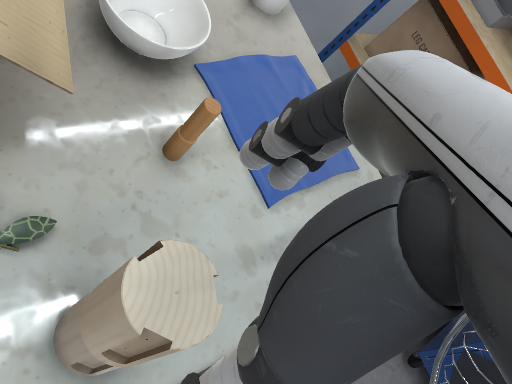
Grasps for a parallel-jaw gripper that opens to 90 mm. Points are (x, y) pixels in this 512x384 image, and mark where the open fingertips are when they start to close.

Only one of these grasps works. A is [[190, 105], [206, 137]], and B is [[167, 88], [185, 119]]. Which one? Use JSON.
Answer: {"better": "A", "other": "finger_hits_object"}

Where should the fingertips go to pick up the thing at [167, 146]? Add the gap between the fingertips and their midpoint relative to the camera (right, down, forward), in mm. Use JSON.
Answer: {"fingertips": [[184, 108], [213, 134]], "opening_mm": 43, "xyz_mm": [-64, -79, 496]}

